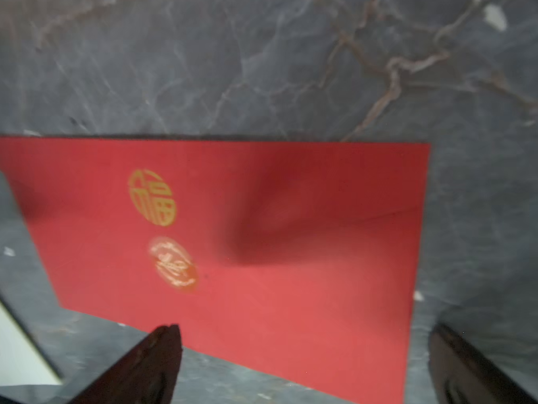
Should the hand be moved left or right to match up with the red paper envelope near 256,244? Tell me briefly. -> Hmm, left.
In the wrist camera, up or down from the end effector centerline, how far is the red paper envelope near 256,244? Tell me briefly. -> Go 2.0 centimeters up.
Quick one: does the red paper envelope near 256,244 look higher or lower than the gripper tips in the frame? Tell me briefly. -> In the frame, the red paper envelope near 256,244 appears higher than the gripper tips.
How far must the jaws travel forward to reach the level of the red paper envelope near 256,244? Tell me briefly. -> About 2.5 centimeters along the axis.
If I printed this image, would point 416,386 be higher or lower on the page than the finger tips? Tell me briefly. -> Point 416,386 is lower in the image.
